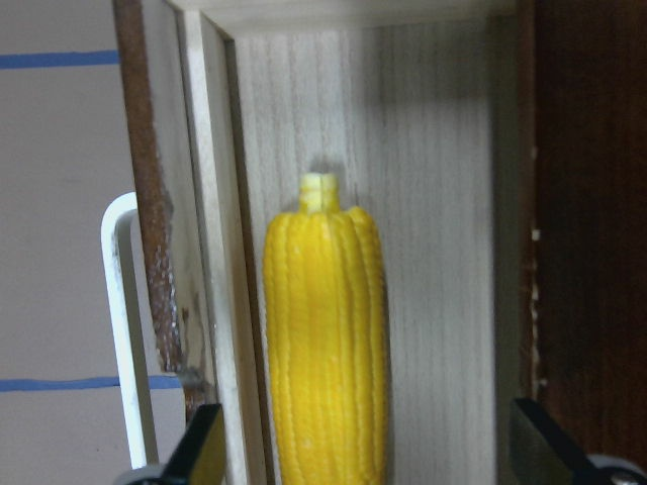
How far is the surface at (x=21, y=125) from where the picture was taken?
34.0 cm
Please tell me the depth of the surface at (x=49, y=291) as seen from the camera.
35.4 cm
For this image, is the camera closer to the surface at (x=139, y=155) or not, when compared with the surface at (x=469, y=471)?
yes
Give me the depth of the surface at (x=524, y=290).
14.6 cm
